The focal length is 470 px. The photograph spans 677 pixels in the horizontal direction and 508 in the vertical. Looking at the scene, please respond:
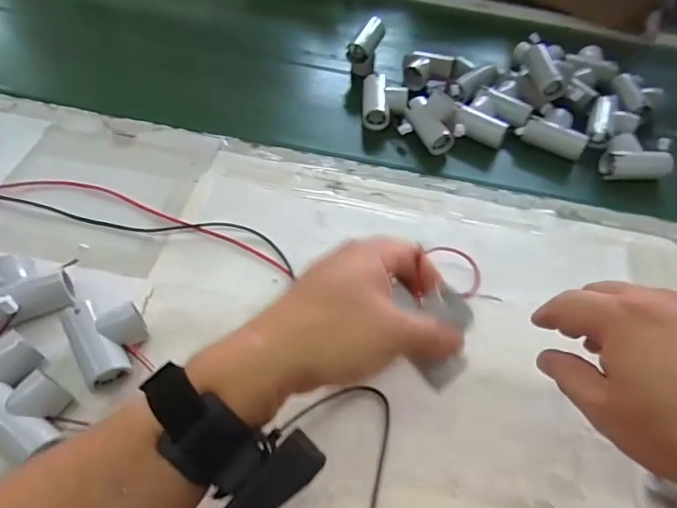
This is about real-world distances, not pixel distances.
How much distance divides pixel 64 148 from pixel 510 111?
54.0cm

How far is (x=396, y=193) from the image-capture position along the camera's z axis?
21.06 inches

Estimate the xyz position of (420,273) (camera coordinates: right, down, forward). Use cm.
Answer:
(5.7, 1.3, 32.4)

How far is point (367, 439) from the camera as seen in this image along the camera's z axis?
38.0 cm

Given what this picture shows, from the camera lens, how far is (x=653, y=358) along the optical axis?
21.3cm

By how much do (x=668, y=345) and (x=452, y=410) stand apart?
20.7 centimetres

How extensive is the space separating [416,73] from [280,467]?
1.776 ft

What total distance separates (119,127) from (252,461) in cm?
46.9

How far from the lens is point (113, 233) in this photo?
1.599 ft

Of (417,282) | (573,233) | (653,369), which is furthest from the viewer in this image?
(573,233)

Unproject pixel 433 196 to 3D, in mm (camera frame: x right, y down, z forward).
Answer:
(109, -66, 532)

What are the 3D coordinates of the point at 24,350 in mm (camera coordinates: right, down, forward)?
(-249, 77, 396)

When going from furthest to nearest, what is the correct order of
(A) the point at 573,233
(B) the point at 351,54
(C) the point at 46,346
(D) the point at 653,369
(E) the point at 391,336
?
(B) the point at 351,54, (A) the point at 573,233, (C) the point at 46,346, (E) the point at 391,336, (D) the point at 653,369

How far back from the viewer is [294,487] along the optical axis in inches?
10.38

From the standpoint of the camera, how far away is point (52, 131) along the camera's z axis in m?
0.579

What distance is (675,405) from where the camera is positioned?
205mm

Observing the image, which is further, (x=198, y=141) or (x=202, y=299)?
(x=198, y=141)

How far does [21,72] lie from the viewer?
1.317m

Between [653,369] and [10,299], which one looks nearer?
[653,369]

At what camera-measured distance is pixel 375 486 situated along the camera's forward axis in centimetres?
36.1

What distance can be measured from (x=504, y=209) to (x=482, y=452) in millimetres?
266

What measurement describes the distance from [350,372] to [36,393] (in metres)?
0.259

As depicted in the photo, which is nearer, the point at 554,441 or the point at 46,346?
the point at 554,441
